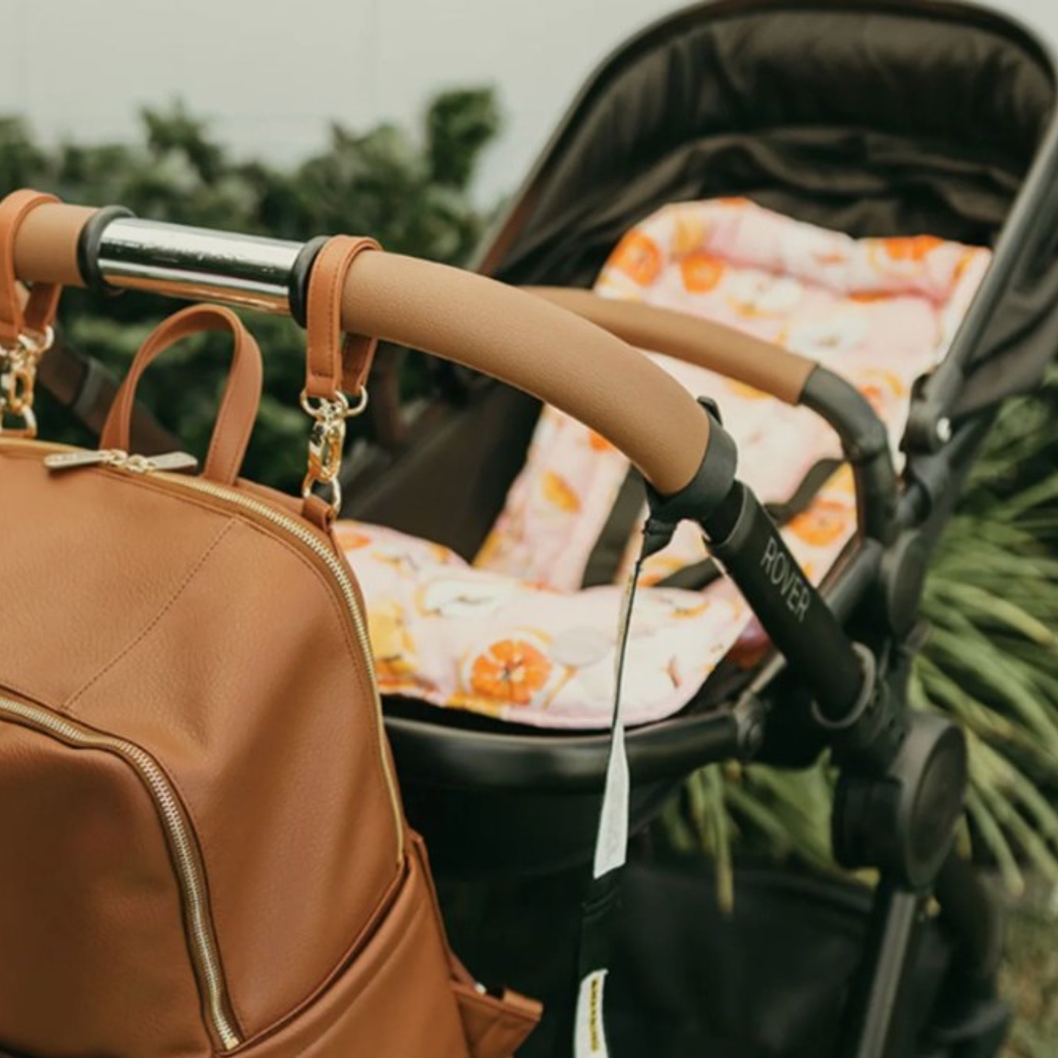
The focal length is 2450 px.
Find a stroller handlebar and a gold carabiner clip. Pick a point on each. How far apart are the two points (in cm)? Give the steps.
Stroller handlebar: pixel (366, 307), depth ≈ 122.6 cm
Gold carabiner clip: pixel (328, 441), depth ≈ 124.7 cm
Gap in the image plane ≈ 6.8 cm
Depth gap = 124.7 − 122.6 = 2.1 cm
Straight-line distance = √(gap in the image plane² + depth gap²) = √(6.8² + 2.1²) = 7.1 cm
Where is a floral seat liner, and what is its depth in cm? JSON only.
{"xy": [580, 478], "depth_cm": 181.4}
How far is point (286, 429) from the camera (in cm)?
225.8
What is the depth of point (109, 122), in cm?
240.6
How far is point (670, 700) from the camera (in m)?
1.380
